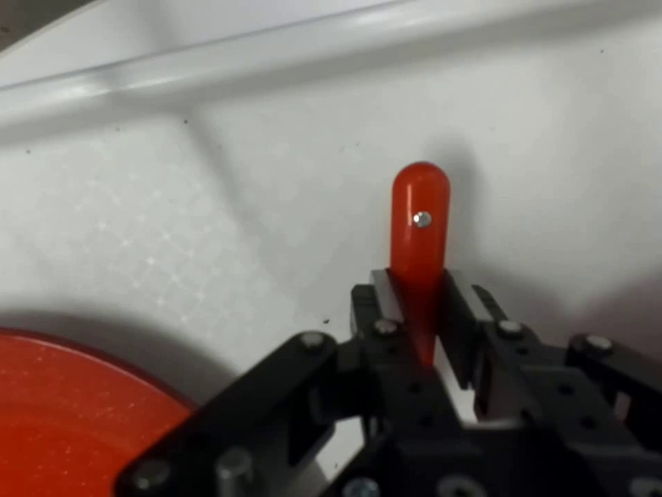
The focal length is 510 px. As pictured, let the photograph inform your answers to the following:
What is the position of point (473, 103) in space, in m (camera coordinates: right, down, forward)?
(0.051, -0.052, 0.182)

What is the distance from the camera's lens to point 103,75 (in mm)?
162

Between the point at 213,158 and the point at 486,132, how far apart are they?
0.100 m

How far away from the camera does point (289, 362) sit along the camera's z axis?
0.365 ft

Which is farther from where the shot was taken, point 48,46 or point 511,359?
point 48,46

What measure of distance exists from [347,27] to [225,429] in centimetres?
12.1

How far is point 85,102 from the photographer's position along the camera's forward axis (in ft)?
0.544

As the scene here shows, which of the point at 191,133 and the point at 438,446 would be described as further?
the point at 191,133

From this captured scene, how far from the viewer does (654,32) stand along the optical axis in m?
0.175

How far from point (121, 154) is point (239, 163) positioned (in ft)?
0.147

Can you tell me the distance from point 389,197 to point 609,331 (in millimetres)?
98

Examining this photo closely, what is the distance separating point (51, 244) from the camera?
7.73 inches

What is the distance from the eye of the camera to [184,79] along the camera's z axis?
162 mm

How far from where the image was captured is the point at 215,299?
0.199 meters

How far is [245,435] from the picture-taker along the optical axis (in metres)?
0.090

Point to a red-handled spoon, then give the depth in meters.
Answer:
(421, 193), 0.144 meters

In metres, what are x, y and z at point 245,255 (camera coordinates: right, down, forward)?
(-0.033, 0.003, 0.196)

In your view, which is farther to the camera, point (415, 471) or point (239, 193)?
point (239, 193)
